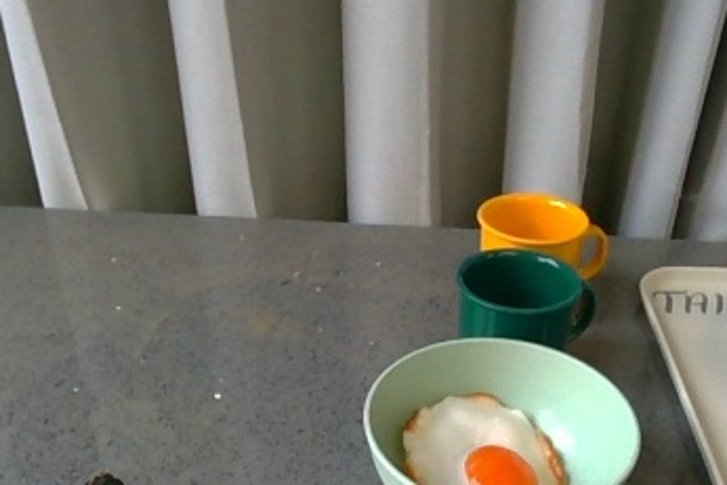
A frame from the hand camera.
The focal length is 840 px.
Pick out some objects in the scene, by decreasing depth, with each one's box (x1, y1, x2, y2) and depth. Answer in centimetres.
1. yellow mug: [477, 193, 609, 279], 63.1 cm
2. dark green mug: [456, 250, 597, 349], 52.7 cm

